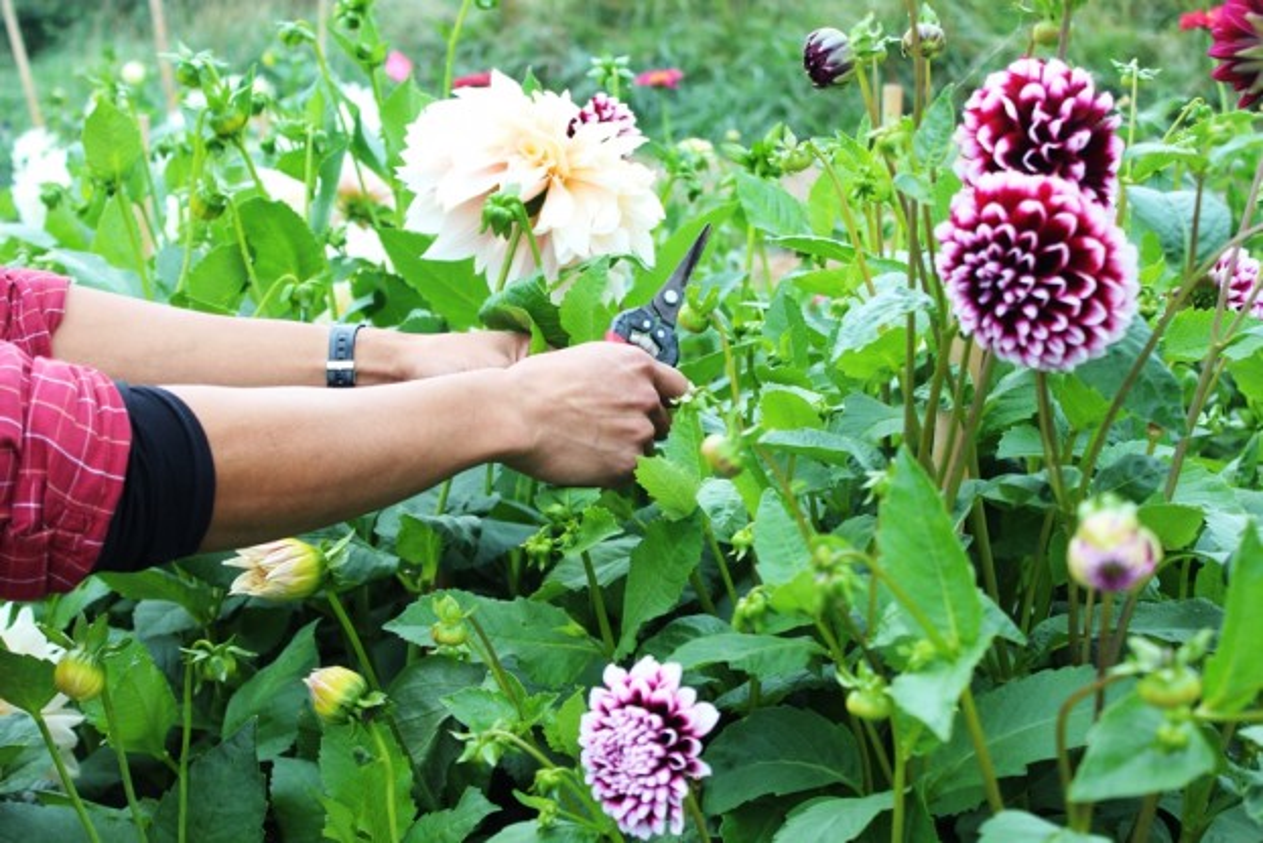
Is the breadth of the pink and white dahlia seen at x=530, y=167 smaller than 0.3 m?
=> Yes
How far is the pruning shears seen at x=660, y=311 from the purple and white dahlia seen at x=1036, y=271 in metres? Leave out the unit.
=> 0.50
Between the purple and white dahlia seen at x=1036, y=271 and the pink and white dahlia seen at x=530, y=167, which is further from where the shot was taken?
=> pink and white dahlia
How wide is the purple and white dahlia seen at x=1036, y=271 from the gripper's point of view in metres? Leave out the unit.
=> 0.10
Find the real distance, not the image one, between the pink and white dahlia seen at x=530, y=167 and the serrated leaf seen at x=926, y=557. [metres] Leave out the unit.
=> 0.58
The length of the green leaf seen at x=514, y=634 is what in metres? Leave out the unit.
=> 0.12
what is distance of the serrated leaf seen at x=926, y=557 to the camera
[metres] Leave out the unit.
=> 1.23
